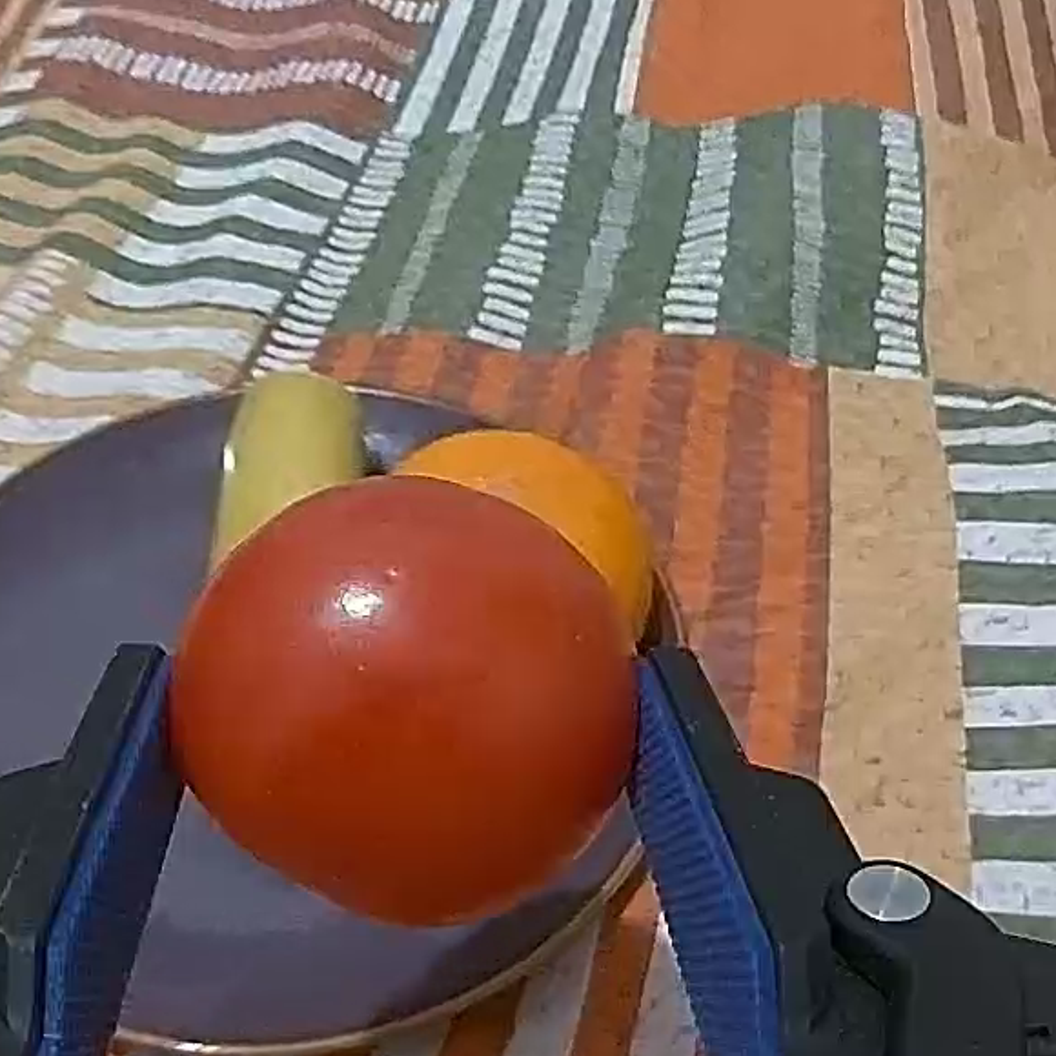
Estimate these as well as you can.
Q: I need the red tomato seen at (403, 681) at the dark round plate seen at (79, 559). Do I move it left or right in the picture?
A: left
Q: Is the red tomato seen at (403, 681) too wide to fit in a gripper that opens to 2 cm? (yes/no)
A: yes
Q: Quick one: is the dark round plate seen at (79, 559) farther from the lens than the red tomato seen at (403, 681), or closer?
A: farther
